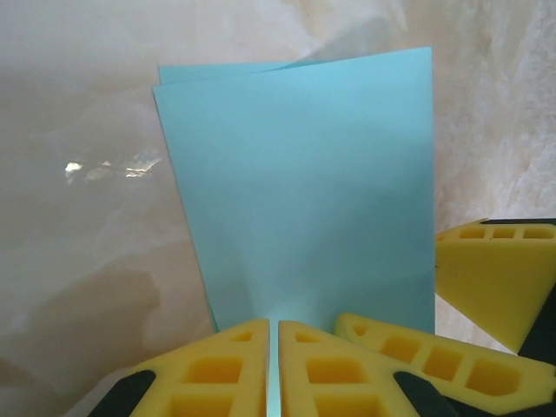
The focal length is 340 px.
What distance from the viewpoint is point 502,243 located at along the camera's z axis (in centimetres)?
12.6

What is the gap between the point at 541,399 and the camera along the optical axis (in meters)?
0.062

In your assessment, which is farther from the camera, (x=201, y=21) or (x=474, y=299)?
(x=474, y=299)

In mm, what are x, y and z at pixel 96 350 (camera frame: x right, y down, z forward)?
(-38, 30, 73)

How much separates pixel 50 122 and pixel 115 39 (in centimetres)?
2.0

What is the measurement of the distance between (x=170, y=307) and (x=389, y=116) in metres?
0.082

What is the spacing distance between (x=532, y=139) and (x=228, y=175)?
0.881 ft

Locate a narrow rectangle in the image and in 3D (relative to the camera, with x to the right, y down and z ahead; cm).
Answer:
[304,174], at (0.9, -1.0, 9.3)

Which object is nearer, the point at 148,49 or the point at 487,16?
the point at 148,49

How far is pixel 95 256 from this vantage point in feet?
0.230

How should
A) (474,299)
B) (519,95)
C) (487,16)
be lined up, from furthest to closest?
1. (519,95)
2. (487,16)
3. (474,299)

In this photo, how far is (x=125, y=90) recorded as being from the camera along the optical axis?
69 mm

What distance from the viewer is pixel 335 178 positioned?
9.8cm

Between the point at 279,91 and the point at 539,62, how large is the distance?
248 mm

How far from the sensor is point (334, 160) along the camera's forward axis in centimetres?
9.7

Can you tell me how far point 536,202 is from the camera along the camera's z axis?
0.282 metres

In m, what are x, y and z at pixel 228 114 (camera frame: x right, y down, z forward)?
(-0.010, -0.023, 0.081)

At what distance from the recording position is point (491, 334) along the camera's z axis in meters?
0.146
